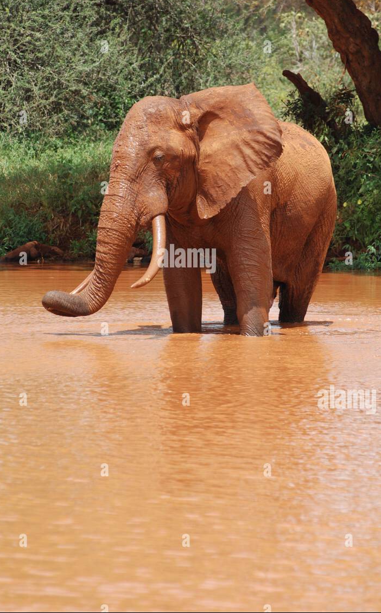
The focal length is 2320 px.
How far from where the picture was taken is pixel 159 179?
16.6m

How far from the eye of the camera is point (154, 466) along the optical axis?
9.91 metres

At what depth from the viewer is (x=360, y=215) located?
3415 cm

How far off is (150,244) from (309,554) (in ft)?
91.5

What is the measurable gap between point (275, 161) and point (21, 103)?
1239 inches

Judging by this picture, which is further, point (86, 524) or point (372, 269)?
point (372, 269)

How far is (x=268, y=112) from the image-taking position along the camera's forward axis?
1782 cm

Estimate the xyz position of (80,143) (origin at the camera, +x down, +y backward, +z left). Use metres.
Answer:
(-3.27, -46.50, 2.21)

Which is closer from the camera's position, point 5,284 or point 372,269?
point 5,284

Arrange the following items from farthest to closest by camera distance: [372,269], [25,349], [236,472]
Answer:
[372,269] → [25,349] → [236,472]

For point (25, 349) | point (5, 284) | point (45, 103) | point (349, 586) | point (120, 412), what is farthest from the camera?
point (45, 103)

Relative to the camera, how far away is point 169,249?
1790cm

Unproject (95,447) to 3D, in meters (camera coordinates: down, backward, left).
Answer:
(0.64, -10.53, 0.43)

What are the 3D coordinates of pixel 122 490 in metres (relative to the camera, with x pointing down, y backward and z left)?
(0.72, -9.12, 0.27)

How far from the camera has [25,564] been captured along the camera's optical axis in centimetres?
740

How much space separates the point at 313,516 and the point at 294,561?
0.99 m

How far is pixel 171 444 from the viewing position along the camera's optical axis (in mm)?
10754

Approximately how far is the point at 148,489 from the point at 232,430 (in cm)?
225

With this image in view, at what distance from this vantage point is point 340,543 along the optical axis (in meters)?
7.84

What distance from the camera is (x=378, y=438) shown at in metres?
11.1

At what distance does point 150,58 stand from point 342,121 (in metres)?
17.1

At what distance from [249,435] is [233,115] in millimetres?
6789

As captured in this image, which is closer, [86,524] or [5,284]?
[86,524]
